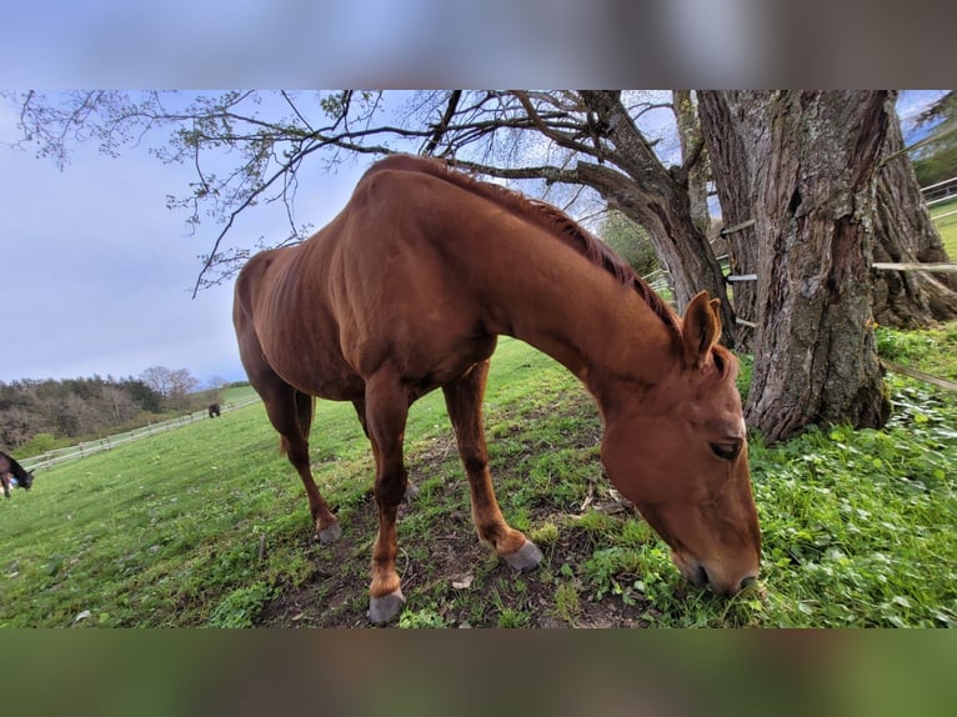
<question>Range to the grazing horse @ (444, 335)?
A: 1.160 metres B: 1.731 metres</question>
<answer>A</answer>
